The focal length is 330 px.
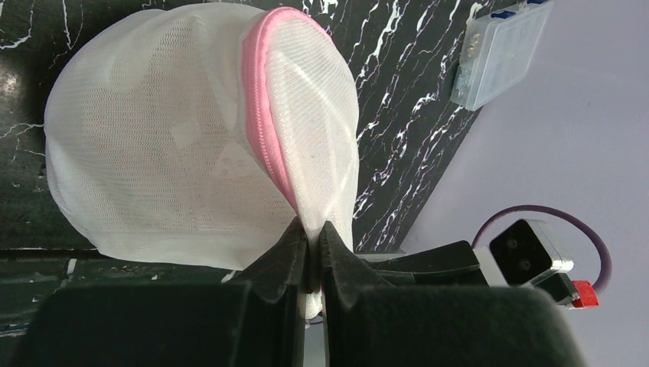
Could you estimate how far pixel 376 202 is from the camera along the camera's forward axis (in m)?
0.558

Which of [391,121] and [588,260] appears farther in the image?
[588,260]

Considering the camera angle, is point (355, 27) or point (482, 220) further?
point (482, 220)

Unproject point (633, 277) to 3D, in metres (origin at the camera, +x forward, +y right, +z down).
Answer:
(0.542, 0.521, 0.151)

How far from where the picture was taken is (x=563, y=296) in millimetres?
224

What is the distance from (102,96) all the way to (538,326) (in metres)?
0.190

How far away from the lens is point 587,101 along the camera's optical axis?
618 millimetres

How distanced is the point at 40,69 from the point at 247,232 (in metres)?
0.157

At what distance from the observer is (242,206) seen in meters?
0.164

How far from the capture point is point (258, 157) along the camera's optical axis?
12.0 cm

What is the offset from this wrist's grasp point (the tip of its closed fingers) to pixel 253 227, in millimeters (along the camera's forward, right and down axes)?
(15, -30, 3)

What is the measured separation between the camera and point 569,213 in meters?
0.607

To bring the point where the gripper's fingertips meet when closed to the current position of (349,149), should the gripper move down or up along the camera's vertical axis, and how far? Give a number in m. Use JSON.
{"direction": "up", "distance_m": 0.036}

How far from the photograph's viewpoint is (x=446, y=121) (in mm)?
591

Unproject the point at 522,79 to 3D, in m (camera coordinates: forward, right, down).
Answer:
(0.628, 0.391, -0.207)

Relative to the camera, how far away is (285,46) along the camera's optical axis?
0.135 metres

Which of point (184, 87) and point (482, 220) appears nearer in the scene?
point (184, 87)

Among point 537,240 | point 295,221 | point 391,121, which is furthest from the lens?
point 391,121

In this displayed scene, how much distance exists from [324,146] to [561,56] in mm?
750

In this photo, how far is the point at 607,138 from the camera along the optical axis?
1.939 feet

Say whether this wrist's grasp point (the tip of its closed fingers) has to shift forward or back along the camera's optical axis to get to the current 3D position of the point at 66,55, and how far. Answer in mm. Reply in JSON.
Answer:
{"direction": "forward", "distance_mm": 45}

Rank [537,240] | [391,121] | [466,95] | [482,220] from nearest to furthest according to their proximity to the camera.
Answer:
[537,240], [391,121], [466,95], [482,220]

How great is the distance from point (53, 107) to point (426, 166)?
1.878 ft

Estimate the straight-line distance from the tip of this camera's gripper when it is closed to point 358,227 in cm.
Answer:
41.8

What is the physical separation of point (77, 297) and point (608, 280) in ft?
2.470

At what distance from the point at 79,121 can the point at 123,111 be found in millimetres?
20

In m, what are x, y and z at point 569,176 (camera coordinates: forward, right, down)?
(0.614, 0.472, -0.020)
